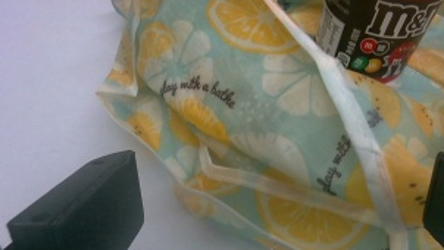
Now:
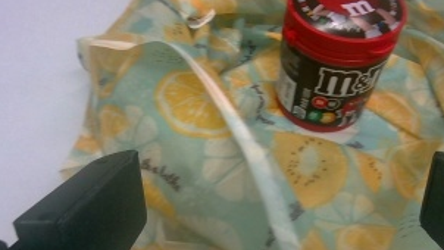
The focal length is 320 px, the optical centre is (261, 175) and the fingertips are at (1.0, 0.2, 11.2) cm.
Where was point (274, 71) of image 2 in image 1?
[311, 25]
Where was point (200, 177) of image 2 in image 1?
[260, 90]
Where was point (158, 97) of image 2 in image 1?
[209, 14]
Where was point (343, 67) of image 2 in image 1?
[400, 0]
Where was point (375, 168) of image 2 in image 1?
[427, 114]
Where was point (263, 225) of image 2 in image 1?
[331, 141]
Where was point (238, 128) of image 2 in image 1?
[305, 40]
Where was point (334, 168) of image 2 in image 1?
[387, 108]
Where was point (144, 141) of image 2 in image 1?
[193, 58]
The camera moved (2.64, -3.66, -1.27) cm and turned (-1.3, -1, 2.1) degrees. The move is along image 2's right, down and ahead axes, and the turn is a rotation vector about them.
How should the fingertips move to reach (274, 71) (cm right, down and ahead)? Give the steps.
In image 1: (311, 25)
Lens distortion: small
Without the rotation = (311, 25) rotated by (1.3, 1, -2.1) degrees = (312, 14)
Shift in y = 14 - 71 = -57 px
Pixels from centre = 14 - 175 = -161 px
Depth = (focal length * move down - pixels from centre * move ahead) / shift = (320 * (-3.66) - (-161) * (-1.27)) / (-57) = (-1171.2 - 204.47) / (-57) = -1375.67 / (-57) = 24.1 cm
Right of the camera = (x - centre x) * depth / focal length = (274 - 261) * 24.1 / 320 = 1.0 cm
Down from the camera = (y - centre y) * depth / focal length = (71 - 175) * 24.1 / 320 = -7.8 cm
Offset = (right, down, depth) - fingertips = (1.0, -7.8, 24.1) - (1.0, 0.2, 11.2) = (0.0, -8.0, 12.9) cm
Is that point where the fingertips would close? no
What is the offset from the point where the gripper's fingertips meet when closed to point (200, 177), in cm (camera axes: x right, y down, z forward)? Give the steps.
In image 1: (260, 90)
Lens distortion: small
Without the rotation = (260, 90) rotated by (1.3, 1, -2.1) degrees = (262, 82)
Shift in y = 82 - 177 = -95 px
Pixels from centre = 82 - 175 = -93 px
Depth = (focal length * move down - pixels from centre * move ahead) / shift = (320 * (-3.66) - (-93) * (-1.27)) / (-95) = (-1171.2 - 118.11) / (-95) = -1289.31 / (-95) = 13.6 cm
Right of the camera = (x - centre x) * depth / focal length = (200 - 261) * 13.6 / 320 = -2.6 cm
Down from the camera = (y - centre y) * depth / focal length = (177 - 175) * 13.6 / 320 = 0.1 cm
Offset = (right, down, depth) - fingertips = (-2.6, 0.1, 13.6) - (1.0, 0.2, 11.2) = (-3.6, -0.1, 2.4) cm
Is that point where the fingertips would close? no
